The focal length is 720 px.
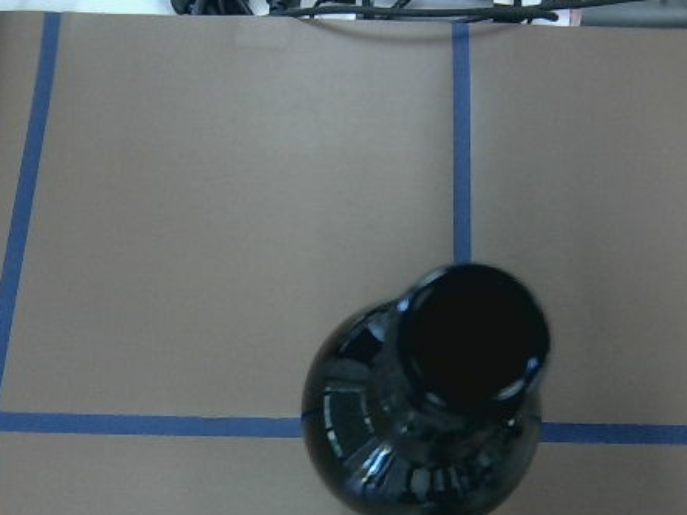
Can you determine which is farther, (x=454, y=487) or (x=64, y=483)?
(x=64, y=483)

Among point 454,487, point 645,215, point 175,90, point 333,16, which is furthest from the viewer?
point 333,16

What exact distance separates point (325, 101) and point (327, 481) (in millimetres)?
264

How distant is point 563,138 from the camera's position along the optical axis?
40.7 centimetres

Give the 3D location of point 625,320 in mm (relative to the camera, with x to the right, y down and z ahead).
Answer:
(149, 33, 371)

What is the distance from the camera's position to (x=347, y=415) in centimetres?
19.4

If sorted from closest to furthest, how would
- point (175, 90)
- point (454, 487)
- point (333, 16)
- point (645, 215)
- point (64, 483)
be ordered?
point (454, 487)
point (64, 483)
point (645, 215)
point (175, 90)
point (333, 16)

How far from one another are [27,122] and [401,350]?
1.206ft

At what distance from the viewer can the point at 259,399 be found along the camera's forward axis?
36.4 cm

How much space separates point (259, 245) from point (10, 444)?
0.159 meters

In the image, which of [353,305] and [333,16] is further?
[333,16]

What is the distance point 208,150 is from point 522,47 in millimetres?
193

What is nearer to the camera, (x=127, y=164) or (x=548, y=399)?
(x=548, y=399)

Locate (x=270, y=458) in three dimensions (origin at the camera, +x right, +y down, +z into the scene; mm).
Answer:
(-37, 100, 354)

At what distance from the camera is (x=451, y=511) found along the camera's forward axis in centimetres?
19.0

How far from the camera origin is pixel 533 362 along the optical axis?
0.370ft

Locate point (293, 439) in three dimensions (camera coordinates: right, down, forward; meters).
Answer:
(-0.025, 0.092, 0.357)

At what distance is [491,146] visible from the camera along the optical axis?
406mm

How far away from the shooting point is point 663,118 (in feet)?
1.343

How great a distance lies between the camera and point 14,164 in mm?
411

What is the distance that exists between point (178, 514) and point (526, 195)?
0.247 m

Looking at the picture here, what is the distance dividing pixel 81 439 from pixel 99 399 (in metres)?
0.021

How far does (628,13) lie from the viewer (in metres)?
0.479
